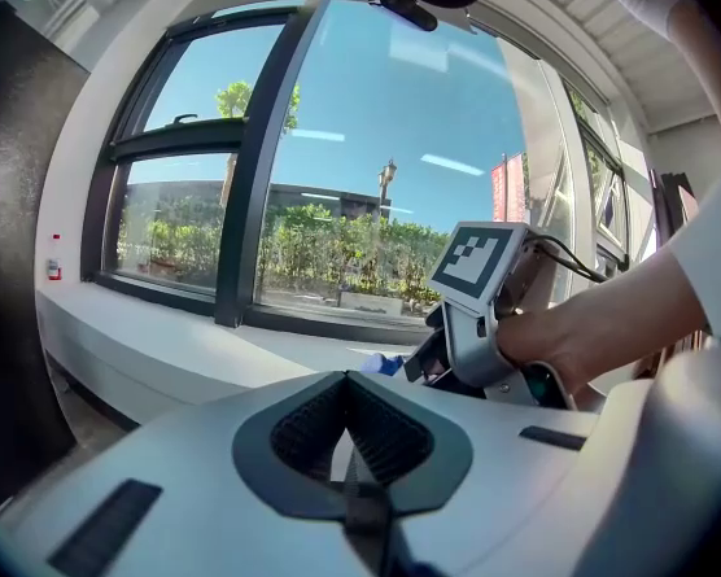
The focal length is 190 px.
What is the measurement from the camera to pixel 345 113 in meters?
0.619

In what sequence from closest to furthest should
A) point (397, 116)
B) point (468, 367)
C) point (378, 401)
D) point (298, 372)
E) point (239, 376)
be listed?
point (378, 401)
point (468, 367)
point (239, 376)
point (298, 372)
point (397, 116)

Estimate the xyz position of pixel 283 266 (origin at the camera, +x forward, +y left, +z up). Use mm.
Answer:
(680, 282, 80)

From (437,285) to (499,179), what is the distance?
3.297 feet

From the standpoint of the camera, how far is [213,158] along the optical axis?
0.557 m

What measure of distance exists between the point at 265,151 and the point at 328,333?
64.6cm

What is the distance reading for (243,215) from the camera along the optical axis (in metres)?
0.503

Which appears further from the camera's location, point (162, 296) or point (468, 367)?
point (162, 296)

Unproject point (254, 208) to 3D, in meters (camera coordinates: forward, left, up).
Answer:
(0.545, 0.337, 0.257)

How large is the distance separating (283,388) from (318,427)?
2.6 cm

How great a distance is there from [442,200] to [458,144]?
0.982ft

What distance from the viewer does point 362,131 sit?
643 millimetres

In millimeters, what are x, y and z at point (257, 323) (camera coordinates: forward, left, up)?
(597, 341, -120)

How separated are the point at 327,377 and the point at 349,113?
91.9 centimetres

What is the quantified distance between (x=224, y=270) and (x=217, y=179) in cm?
39.7

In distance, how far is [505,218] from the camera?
2.597 feet

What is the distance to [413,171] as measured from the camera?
2.291 ft

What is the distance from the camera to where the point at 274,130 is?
523 millimetres

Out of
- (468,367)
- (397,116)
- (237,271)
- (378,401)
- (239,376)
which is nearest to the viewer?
(378,401)

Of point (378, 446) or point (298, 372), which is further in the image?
point (298, 372)

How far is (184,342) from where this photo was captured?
0.378 meters

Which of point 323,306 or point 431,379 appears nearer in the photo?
point 431,379

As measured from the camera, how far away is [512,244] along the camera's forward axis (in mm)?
106
